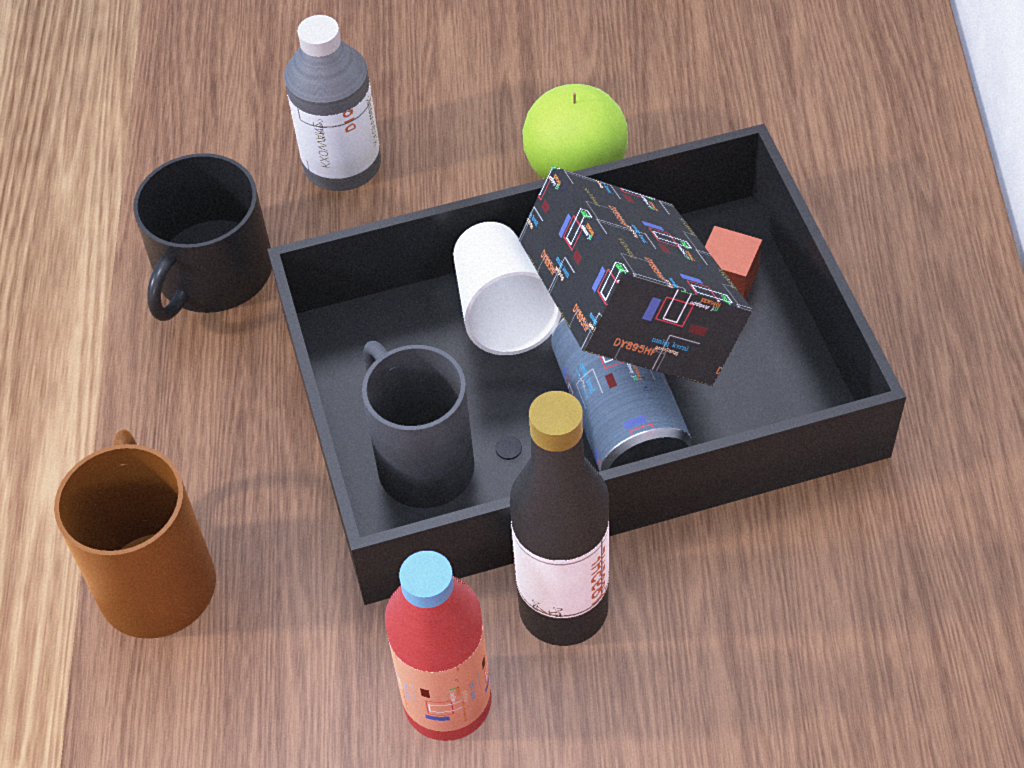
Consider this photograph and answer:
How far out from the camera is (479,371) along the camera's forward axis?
1.284m

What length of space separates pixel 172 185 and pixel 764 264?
17.76 inches

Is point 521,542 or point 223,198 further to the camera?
point 223,198

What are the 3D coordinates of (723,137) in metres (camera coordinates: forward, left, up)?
(1.307, -0.157, 0.183)

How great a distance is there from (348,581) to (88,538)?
0.175m

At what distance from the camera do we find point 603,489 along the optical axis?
3.458ft

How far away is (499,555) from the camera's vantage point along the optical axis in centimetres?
118.1

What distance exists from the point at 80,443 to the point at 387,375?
123.0 centimetres

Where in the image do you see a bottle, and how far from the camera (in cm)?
(438, 649), 102.4 cm

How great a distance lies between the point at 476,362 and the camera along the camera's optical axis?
4.227 feet

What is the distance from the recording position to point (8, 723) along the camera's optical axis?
82.36 inches

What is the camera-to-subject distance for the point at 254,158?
4.648 ft

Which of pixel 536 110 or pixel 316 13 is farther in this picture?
pixel 316 13

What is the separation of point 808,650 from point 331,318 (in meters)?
0.431

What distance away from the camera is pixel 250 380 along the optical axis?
4.238 feet

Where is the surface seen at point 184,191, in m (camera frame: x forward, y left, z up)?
(1.341, 0.250, 0.147)

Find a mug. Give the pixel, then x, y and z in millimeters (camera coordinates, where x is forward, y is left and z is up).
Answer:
(417, 399), at (1225, 66, -11)

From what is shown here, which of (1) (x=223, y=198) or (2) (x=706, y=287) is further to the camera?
(1) (x=223, y=198)

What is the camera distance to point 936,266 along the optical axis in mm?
1325
